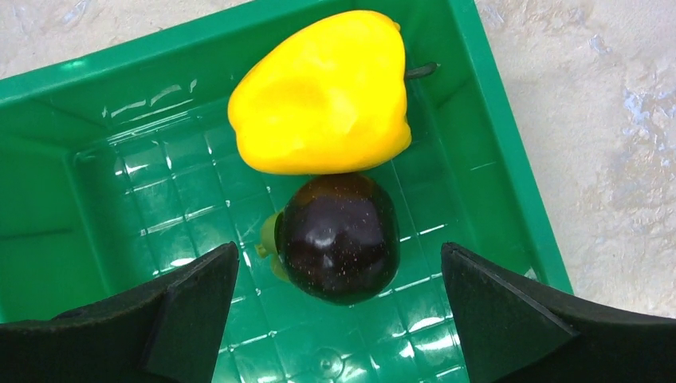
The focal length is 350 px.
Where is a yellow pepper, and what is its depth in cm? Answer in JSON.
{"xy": [317, 104], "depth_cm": 14.8}
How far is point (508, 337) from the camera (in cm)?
8.9
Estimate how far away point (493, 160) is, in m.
0.160
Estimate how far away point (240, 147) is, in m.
0.167
